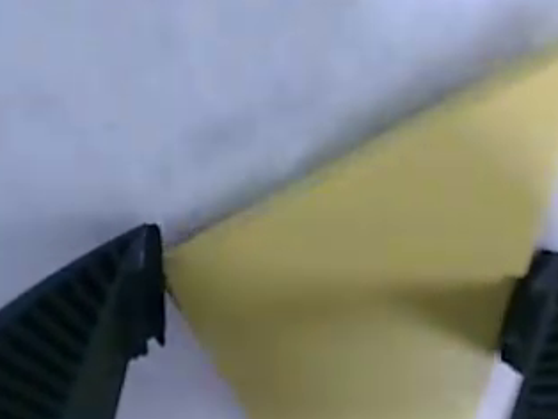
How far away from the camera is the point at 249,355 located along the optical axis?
0.420 ft

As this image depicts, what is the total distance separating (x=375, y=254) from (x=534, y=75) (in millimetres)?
33

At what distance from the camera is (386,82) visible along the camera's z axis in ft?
0.392

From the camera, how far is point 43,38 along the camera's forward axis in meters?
0.117

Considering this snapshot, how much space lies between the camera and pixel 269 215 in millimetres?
121

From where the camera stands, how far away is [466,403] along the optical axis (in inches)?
5.19

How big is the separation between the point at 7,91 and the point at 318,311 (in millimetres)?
58

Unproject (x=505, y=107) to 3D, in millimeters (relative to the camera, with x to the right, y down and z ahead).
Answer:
(31, -14, 116)

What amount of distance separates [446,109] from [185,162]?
39 mm

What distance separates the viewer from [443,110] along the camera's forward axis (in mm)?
118

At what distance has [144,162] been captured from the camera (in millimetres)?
125

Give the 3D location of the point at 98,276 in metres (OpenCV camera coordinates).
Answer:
(-0.025, 0.009, 0.113)

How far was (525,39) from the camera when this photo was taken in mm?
117

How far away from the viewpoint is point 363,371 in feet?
0.426

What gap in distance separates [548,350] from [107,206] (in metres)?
0.065

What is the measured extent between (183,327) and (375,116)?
1.82 inches

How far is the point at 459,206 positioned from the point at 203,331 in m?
0.042

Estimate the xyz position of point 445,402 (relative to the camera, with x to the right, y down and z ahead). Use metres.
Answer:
(0.025, 0.029, 0.132)
